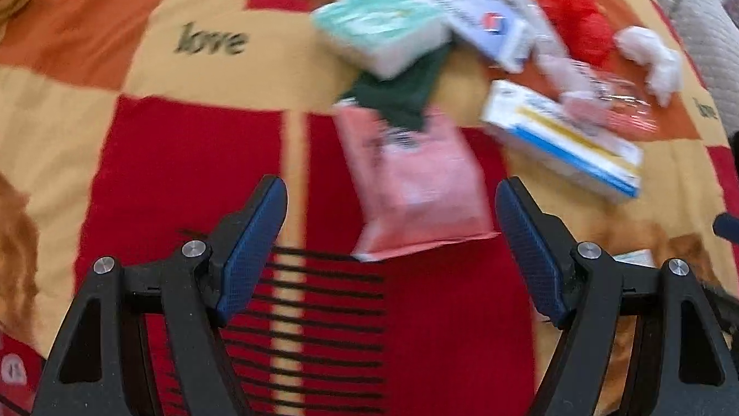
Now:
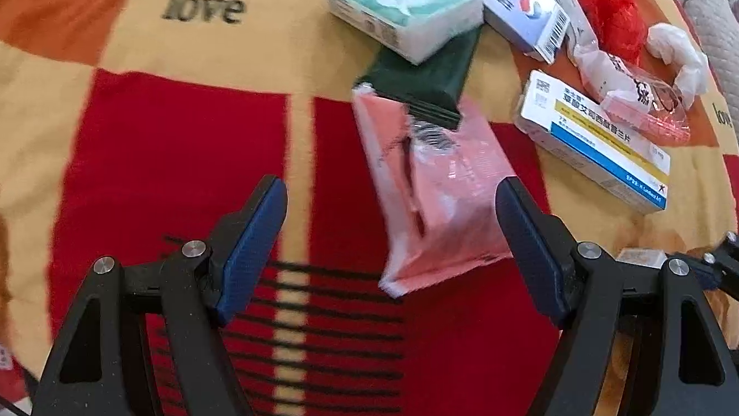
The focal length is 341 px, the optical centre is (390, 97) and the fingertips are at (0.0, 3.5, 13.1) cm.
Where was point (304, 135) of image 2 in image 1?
[297, 144]
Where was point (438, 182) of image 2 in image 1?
[407, 177]
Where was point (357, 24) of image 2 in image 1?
[340, 49]
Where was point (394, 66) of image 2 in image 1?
[371, 82]
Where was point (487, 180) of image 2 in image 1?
[450, 174]
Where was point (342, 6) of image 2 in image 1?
[327, 35]
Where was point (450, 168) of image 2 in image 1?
[418, 165]
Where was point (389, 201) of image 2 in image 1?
[367, 195]
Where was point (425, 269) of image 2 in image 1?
[392, 245]
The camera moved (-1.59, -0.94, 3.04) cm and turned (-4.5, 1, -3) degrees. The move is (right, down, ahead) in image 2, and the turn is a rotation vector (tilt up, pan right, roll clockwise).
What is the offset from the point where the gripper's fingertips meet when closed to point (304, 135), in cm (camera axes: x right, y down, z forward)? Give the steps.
Match in image 1: (297, 144)
Lens distortion: small
Corrected for the turn = (297, 144) rotated by (4.5, -1, 3) degrees = (290, 112)
Shift in y = 112 - 135 = -23 px
Pixels from centre = 112 - 97 = 15 px
Depth = (focal length * move down - pixels from centre * move ahead) / shift = (341 * (-0.94) - 15 * 3.04) / (-23) = (-320.54 - 45.6) / (-23) = -366.14 / (-23) = 15.9 cm
Right of the camera ≈ -4.2 cm
Down from the camera ≈ 1.8 cm
Offset = (right, down, depth) - fingertips = (-4.2, 1.8, 15.9) - (0.0, 3.5, 13.1) = (-4.2, -1.7, 2.8) cm
Would the fingertips close on that exact spot? no
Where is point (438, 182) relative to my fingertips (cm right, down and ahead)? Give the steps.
Match in image 1: (407, 177)
Lens distortion: small
Corrected for the turn = (407, 177) rotated by (4.5, -1, 3) degrees = (397, 150)
Shift in x = 397 - 438 = -41 px
Pixels from centre = 397 - 390 = 7 px
Depth = (focal length * move right - pixels from centre * move ahead) / shift = (341 * (-1.59) - 7 * 3.04) / (-41) = (-542.19 - 21.28) / (-41) = -563.47 / (-41) = 13.7 cm
Right of the camera = (x - centre x) * depth / focal length = (438 - 390) * 13.7 / 341 = 1.9 cm
Down from the camera = (y - centre y) * depth / focal length = (182 - 97) * 13.7 / 341 = 3.4 cm
Offset = (right, down, depth) - fingertips = (1.9, 3.4, 13.7) - (0.0, 3.5, 13.1) = (1.9, -0.1, 0.6) cm
Would the fingertips close on that exact spot? maybe
